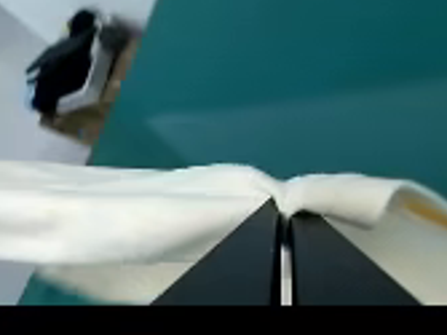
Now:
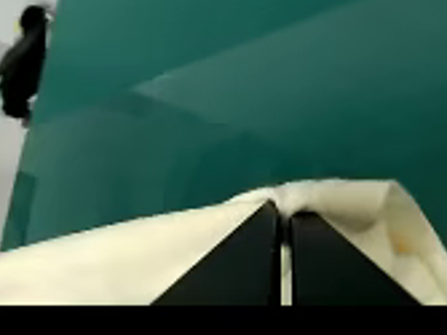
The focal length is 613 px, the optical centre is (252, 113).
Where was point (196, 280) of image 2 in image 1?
on the gripper
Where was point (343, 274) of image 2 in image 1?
on the gripper
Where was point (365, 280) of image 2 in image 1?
on the gripper
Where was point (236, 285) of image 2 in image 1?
on the gripper
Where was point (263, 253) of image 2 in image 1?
on the gripper
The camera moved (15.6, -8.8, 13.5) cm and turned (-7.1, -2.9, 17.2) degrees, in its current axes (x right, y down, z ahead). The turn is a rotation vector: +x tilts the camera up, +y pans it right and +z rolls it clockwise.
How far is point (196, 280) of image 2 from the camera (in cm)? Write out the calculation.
Same point in image 1: it moves with the camera, so can't triangulate
Depth by eye ≈ 11.6 cm
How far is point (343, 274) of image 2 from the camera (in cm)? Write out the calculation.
Same point in image 1: it moves with the camera, so can't triangulate
Depth by eye ≈ 11.7 cm
